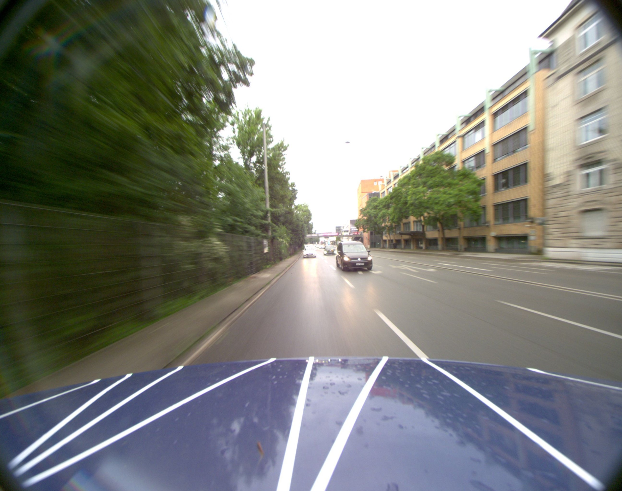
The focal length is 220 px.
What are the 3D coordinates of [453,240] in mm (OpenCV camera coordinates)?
(25695, -1388, 39750)

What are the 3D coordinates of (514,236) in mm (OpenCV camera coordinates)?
(25459, -1388, 27478)

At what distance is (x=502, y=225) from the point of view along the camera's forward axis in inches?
1106

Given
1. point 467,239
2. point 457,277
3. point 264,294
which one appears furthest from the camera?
point 467,239

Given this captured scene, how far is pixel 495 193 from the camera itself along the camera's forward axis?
29.1 metres

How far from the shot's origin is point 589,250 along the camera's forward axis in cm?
1335

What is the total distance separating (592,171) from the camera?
15348mm

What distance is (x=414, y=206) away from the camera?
29.0 metres

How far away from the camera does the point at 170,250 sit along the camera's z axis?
5941 mm

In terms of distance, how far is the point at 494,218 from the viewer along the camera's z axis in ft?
96.3

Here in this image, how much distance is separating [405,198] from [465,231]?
1136 centimetres

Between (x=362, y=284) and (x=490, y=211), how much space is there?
31.2m

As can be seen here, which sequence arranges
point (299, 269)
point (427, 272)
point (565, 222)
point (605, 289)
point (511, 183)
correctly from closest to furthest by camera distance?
point (605, 289)
point (427, 272)
point (299, 269)
point (565, 222)
point (511, 183)

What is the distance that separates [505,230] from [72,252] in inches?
1470

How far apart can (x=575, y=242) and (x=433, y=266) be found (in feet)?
39.3

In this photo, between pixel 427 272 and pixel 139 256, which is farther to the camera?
pixel 427 272

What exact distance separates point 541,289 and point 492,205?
28.8 metres

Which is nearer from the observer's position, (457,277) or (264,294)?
(264,294)

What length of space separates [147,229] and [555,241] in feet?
86.9

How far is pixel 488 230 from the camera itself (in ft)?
98.9

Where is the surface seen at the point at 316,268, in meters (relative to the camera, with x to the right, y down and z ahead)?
(0.30, 1.49, 16.05)

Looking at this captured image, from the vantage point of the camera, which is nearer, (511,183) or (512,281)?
(512,281)

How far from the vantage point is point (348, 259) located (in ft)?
43.9
